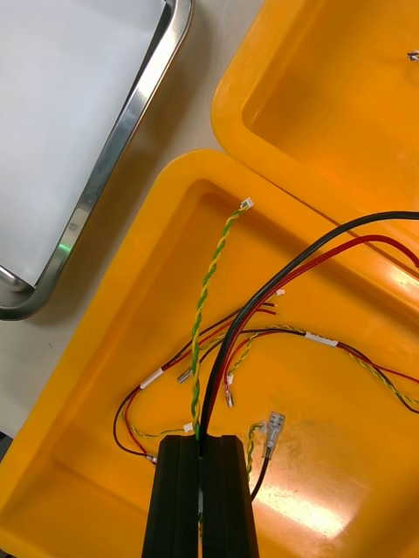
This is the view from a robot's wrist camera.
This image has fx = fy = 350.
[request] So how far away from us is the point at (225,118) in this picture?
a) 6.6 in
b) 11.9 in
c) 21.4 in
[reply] a
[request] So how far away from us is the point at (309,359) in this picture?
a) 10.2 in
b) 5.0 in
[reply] a
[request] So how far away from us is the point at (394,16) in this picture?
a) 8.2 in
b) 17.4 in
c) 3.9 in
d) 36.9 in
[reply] a
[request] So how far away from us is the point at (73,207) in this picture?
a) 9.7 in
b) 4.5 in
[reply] a
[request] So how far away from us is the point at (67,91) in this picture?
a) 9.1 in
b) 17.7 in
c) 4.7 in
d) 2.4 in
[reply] a
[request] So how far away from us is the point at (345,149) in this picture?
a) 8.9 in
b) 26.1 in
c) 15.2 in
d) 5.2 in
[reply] a
